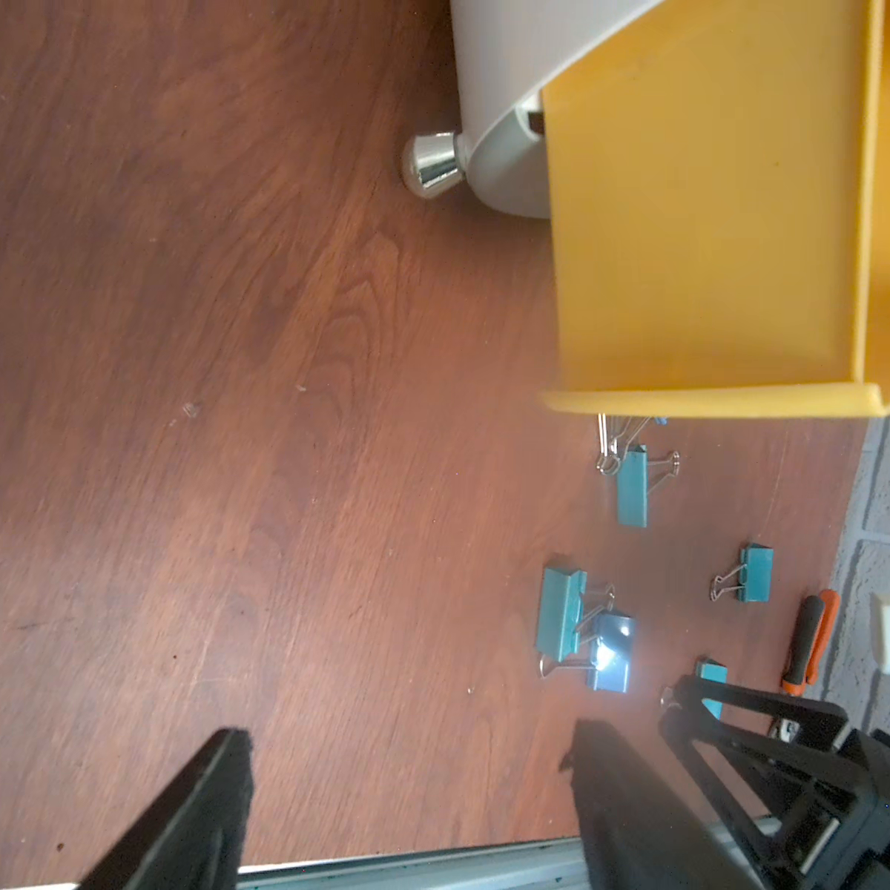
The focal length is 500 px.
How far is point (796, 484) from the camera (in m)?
0.548
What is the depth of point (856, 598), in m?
0.660
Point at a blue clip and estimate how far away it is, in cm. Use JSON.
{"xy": [756, 558], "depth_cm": 48.3}
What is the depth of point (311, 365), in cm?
21.4
